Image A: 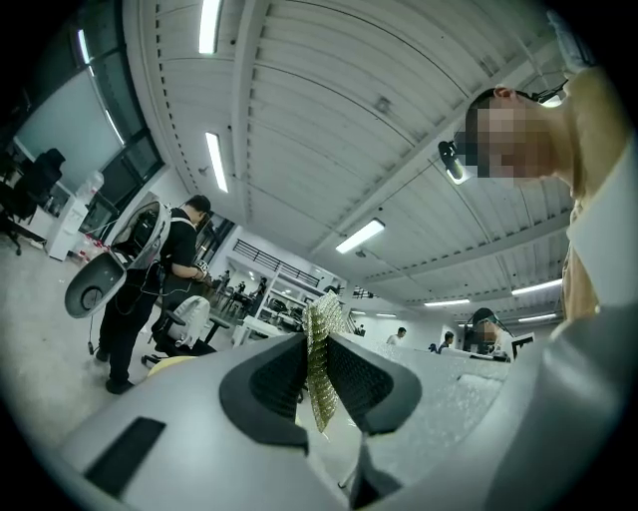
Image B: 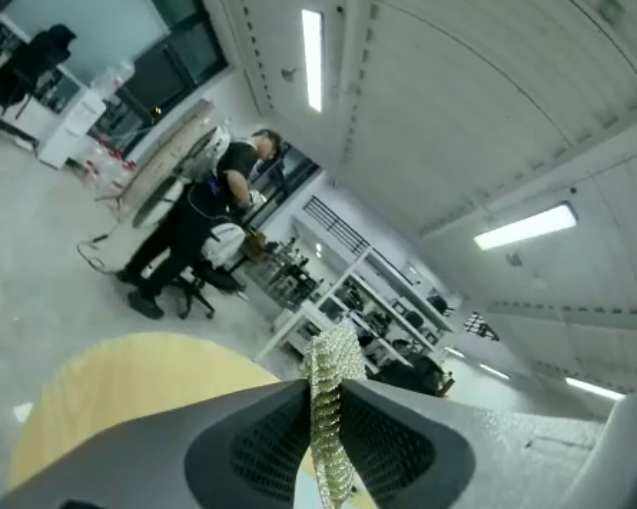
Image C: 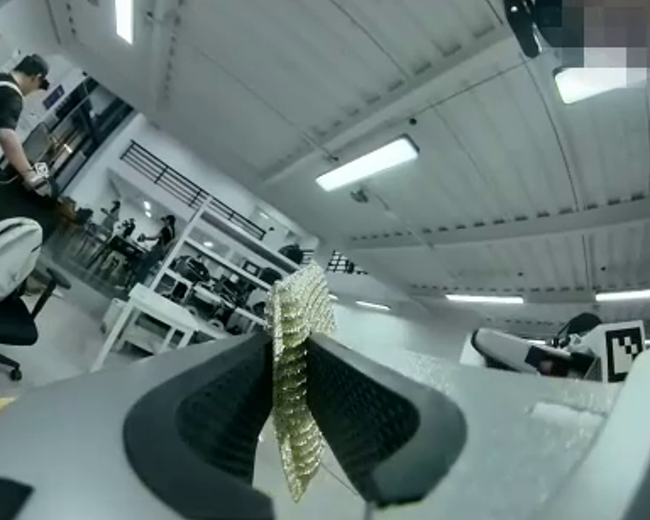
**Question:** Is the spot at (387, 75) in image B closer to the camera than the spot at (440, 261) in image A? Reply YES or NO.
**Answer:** YES.

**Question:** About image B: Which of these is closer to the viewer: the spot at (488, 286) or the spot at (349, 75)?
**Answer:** The spot at (349, 75).

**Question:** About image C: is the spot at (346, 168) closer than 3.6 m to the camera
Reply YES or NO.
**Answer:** YES.

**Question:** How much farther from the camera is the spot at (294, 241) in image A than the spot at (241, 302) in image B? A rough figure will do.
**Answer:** 1.1 m.

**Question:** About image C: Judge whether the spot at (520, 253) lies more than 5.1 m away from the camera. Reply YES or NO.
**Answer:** NO.

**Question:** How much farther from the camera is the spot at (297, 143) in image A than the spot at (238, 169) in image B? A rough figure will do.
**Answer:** 0.3 m.

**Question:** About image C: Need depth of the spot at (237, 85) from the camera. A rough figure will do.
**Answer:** About 2.1 m.

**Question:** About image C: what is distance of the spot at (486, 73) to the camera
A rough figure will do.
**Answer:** About 1.3 m.

